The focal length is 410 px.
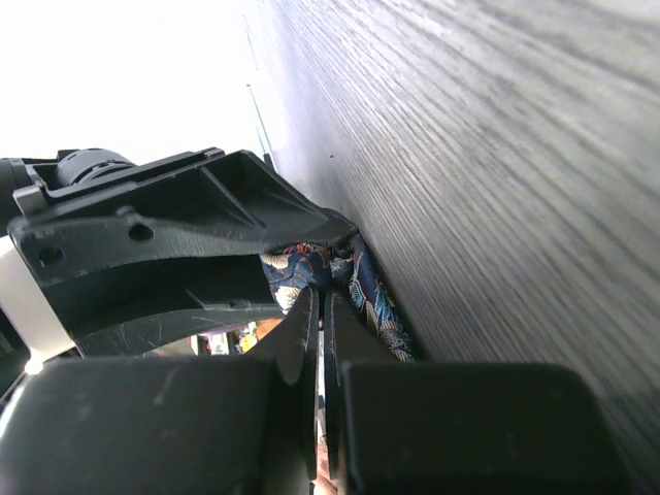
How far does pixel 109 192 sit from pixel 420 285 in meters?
0.137

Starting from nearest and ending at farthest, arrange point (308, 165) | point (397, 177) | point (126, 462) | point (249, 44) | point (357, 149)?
point (126, 462), point (397, 177), point (357, 149), point (308, 165), point (249, 44)

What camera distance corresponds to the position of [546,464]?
0.029 meters

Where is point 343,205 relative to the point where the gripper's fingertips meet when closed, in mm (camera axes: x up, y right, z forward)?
(36, 8, 27)

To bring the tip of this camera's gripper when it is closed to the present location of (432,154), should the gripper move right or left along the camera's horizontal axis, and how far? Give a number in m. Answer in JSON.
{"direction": "right", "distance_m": 0.023}

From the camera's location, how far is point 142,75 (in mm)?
689

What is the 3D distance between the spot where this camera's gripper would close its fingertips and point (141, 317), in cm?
8.6

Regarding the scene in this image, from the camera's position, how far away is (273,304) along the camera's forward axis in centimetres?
17.4

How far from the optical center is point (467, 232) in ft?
0.239

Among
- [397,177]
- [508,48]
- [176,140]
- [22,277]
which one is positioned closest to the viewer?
[508,48]

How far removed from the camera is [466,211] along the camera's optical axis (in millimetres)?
72

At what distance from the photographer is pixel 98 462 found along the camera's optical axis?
0.029 meters

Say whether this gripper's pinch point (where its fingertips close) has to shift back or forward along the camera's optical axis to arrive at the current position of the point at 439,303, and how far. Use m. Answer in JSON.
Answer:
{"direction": "back", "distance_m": 0.054}

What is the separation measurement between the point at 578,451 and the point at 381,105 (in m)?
0.087

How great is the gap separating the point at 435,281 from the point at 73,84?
78.8 centimetres

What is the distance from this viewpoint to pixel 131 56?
2.172 feet

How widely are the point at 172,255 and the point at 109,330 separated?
1.87 inches

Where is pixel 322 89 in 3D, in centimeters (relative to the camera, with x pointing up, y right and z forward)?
(6.2, -0.4, 15.8)

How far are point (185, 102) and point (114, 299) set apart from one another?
0.653 meters

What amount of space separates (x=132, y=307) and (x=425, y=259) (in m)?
0.143

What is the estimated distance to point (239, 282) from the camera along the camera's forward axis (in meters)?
0.186

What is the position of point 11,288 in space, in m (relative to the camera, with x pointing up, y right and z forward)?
(-0.017, -0.131, 0.163)

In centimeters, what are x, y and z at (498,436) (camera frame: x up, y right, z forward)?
(-1.4, 1.3, 3.0)

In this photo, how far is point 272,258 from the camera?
157mm

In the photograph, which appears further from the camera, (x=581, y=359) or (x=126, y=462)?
(x=581, y=359)

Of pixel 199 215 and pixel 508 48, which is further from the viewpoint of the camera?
pixel 199 215

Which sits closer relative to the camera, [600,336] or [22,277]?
[600,336]
